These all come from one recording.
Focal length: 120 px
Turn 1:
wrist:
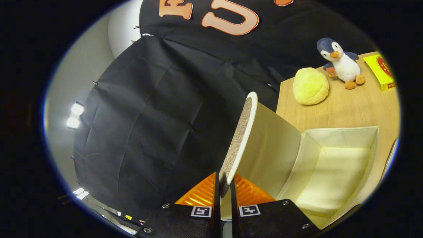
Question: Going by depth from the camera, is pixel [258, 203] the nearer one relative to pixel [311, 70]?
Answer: Yes.

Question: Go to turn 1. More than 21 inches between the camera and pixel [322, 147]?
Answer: No.

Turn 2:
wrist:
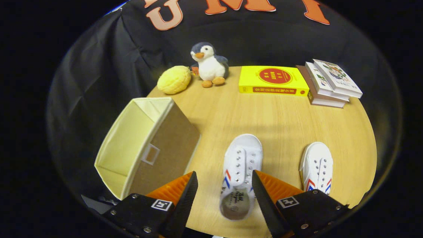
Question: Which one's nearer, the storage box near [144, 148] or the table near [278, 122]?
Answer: The storage box.

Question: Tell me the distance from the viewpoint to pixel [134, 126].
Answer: 13.5 inches.

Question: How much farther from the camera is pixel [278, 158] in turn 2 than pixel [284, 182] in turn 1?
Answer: 2.6 inches.

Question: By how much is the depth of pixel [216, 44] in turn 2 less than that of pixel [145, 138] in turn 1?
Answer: 6.3 inches.

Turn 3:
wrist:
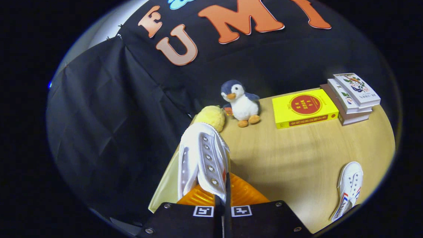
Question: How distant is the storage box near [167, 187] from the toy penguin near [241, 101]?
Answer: 17.6 inches.

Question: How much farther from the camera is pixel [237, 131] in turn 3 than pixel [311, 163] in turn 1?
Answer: 12.5 inches.

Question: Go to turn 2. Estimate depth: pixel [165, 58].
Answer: 33.5 inches.

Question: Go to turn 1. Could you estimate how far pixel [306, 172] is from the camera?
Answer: 8.5 inches.

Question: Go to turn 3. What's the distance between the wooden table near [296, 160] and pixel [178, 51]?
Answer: 35.6 inches.

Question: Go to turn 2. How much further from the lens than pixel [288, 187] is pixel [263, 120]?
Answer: 10.3 inches.

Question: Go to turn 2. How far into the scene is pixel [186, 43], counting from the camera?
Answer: 25.5 inches.

